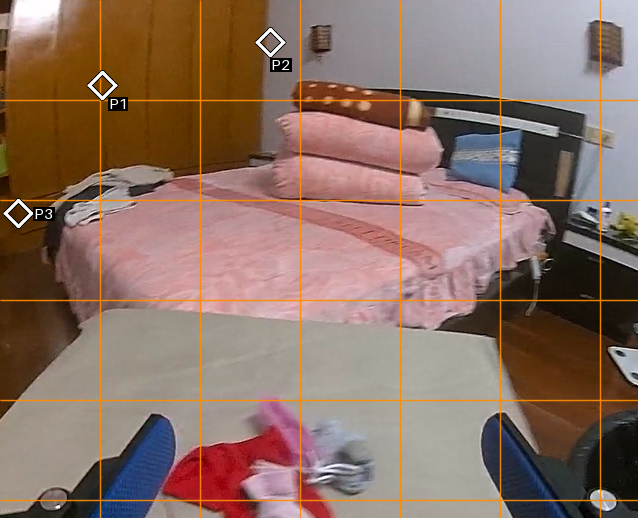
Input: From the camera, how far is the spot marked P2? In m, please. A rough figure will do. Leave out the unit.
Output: 3.3
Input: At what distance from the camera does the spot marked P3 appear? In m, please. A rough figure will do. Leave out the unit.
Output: 2.3
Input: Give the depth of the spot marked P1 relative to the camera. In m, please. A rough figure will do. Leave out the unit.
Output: 2.5
